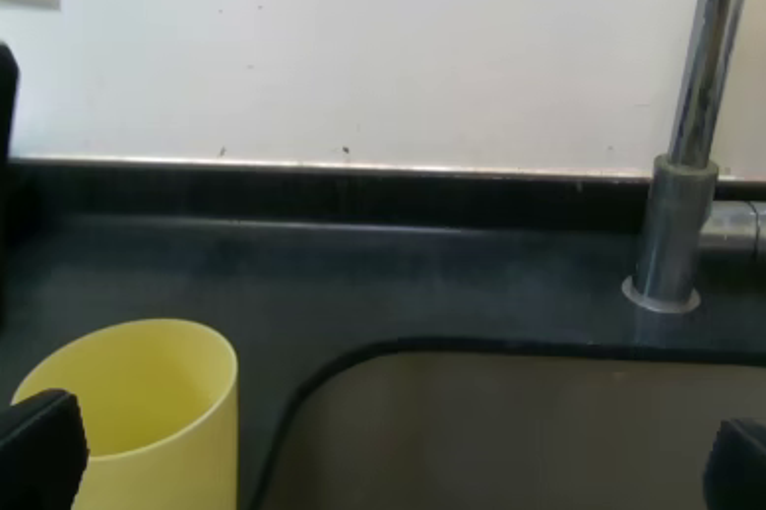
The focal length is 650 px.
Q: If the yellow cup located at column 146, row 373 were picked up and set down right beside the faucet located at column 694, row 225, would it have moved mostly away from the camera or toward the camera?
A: away from the camera
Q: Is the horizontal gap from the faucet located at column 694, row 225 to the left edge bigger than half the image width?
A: yes
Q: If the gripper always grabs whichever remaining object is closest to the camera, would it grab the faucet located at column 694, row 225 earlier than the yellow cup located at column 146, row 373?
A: no
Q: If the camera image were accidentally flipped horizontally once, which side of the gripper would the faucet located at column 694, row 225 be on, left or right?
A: left
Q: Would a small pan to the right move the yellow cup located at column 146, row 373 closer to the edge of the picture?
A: yes
